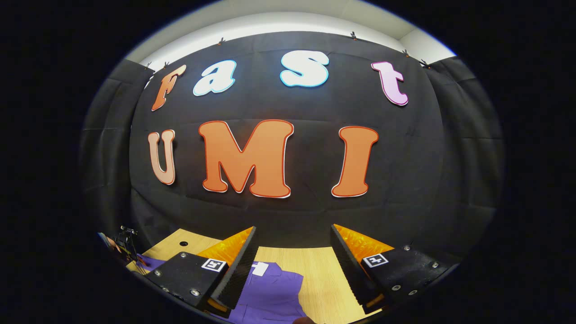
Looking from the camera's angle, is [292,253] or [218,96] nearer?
[218,96]

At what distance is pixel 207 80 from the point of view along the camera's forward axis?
464 mm

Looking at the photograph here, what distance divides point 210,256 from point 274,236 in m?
0.60

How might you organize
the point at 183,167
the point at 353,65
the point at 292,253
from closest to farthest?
the point at 353,65, the point at 183,167, the point at 292,253

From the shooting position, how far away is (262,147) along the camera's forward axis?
1.559 ft

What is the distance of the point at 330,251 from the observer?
0.61 meters

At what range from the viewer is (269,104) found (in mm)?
456

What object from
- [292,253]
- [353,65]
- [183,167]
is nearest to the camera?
[353,65]

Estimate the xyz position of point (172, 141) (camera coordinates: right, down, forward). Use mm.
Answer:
(-531, -127, 483)

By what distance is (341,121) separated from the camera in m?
0.46

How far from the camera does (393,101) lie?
1.390 feet

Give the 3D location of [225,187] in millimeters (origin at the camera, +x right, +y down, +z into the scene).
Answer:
(-248, 96, 518)

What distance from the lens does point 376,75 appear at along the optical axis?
40.5cm

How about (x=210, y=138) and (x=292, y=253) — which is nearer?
(x=210, y=138)

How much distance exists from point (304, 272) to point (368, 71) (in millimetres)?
999

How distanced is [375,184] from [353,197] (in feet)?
0.37

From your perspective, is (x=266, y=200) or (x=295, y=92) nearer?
(x=295, y=92)

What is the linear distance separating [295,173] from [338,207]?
0.806 feet

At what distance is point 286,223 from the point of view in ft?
1.87

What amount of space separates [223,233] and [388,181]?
83.3 cm

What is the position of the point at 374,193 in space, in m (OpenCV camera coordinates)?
(0.360, 0.132, 0.524)

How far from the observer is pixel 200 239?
61.2 centimetres

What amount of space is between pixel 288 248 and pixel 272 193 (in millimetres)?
407
